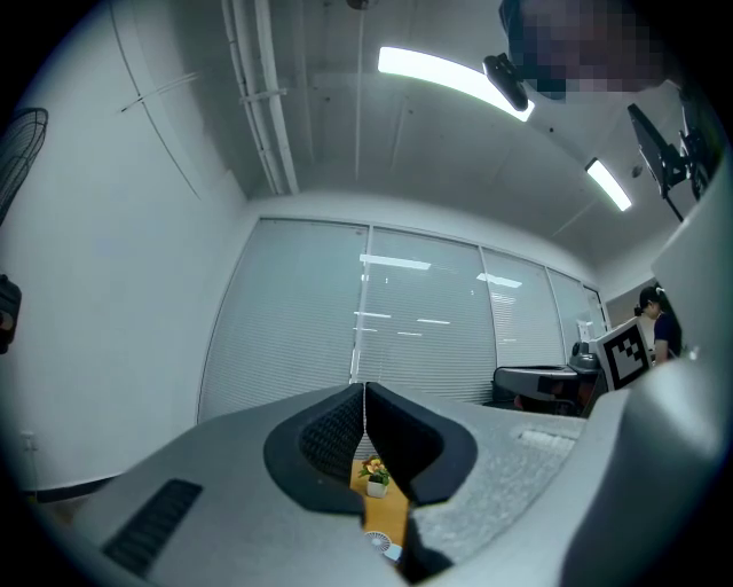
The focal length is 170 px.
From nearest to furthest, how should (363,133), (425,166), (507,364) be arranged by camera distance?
(507,364)
(363,133)
(425,166)

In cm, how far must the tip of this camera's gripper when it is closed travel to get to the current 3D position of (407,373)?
112.2

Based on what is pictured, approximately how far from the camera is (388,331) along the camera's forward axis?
1.193 meters

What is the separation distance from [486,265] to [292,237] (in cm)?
186.8

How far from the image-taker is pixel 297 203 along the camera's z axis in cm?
164.5

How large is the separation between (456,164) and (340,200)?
5.529 ft

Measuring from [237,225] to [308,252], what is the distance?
36.00 inches

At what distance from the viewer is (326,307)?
4.048 ft

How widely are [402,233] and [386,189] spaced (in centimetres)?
69.0

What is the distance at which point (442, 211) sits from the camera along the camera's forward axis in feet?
5.779

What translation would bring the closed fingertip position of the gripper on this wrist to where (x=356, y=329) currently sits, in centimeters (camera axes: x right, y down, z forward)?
(-7.2, 19.9, 107.5)

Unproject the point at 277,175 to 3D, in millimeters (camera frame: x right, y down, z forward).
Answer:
(-924, -1230, 1501)

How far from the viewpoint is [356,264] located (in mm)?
1397

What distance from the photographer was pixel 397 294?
4.306 ft

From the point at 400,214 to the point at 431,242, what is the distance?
1.419 ft

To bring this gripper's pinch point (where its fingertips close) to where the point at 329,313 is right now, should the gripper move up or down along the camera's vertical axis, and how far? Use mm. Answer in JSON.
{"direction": "down", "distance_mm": 92}

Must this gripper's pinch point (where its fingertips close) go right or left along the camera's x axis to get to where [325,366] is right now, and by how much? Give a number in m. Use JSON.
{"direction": "left", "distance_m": 0.271}

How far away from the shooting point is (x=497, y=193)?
81.09 inches

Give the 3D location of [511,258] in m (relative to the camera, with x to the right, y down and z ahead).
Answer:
(1.629, -0.389, 1.593)

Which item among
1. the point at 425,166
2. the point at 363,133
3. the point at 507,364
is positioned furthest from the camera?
the point at 425,166

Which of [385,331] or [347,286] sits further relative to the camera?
[347,286]

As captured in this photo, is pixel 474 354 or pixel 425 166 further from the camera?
pixel 425 166

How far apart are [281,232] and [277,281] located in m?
0.531

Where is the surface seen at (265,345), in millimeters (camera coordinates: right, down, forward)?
(-706, 368, 1090)

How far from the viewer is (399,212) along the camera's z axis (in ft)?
5.517

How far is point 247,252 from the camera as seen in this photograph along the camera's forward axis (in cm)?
138.1

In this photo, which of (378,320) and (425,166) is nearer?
(378,320)
